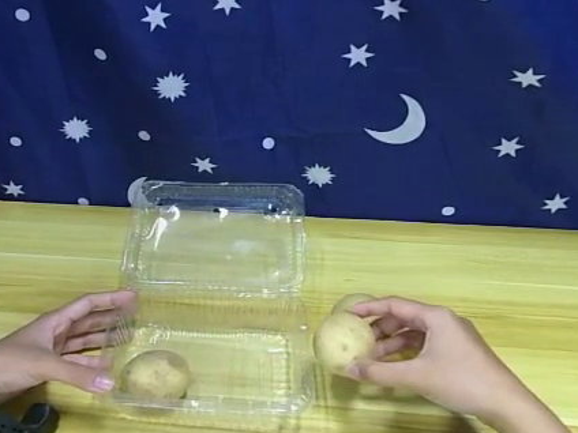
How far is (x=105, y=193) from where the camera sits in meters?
0.75

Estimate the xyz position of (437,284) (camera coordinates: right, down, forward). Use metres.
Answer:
(0.149, 0.077, 0.685)

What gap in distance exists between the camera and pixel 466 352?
1.577 feet

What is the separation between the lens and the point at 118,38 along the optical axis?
0.58 m

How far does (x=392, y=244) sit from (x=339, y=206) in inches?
3.08

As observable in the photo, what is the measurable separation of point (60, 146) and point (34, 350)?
0.973 feet

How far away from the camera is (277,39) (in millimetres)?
612

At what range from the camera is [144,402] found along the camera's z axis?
0.53 m

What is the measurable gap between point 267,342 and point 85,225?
282mm

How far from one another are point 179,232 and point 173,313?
0.295 feet

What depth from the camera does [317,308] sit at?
2.100 ft

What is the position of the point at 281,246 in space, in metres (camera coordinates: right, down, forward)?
(-0.008, 0.033, 0.640)

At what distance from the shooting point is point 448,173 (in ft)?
2.38

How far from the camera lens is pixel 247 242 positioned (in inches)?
25.13

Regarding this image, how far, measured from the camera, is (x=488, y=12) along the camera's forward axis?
1.814 ft

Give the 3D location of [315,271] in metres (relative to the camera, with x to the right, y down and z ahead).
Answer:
(0.027, 0.065, 0.695)

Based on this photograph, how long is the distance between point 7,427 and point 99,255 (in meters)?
0.26
